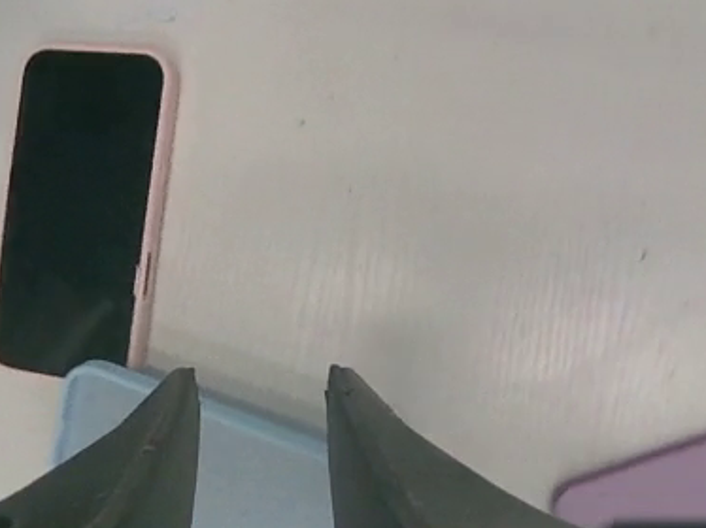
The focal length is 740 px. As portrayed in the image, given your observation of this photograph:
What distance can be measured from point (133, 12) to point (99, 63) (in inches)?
1.15

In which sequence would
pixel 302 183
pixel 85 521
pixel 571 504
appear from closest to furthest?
pixel 85 521
pixel 571 504
pixel 302 183

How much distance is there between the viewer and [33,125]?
322mm

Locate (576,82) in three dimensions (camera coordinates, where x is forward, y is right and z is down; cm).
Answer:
(30.0, 8.6, -7.1)

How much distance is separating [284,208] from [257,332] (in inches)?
2.14

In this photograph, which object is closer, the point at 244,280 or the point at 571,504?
the point at 571,504

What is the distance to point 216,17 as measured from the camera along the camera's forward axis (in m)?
0.32

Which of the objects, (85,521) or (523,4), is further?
(523,4)

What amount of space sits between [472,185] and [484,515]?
238mm

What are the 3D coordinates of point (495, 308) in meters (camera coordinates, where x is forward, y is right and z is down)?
(0.301, 0.056, 0.018)

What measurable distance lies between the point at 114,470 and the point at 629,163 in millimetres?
257

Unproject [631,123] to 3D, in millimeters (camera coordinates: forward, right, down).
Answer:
(297, 106, -54)

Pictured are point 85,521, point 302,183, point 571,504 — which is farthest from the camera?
point 302,183

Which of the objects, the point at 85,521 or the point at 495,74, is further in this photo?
the point at 495,74

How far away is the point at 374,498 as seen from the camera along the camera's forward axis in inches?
3.31

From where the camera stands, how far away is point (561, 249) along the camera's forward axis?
0.30m

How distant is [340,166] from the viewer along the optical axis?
0.31 meters

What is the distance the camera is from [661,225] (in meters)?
0.29

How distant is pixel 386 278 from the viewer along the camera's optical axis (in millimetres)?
307

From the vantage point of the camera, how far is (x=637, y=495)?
0.936 ft

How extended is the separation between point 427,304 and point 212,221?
99 millimetres

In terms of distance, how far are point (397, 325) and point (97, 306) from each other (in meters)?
0.13

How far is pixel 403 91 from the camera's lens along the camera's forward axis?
309 millimetres
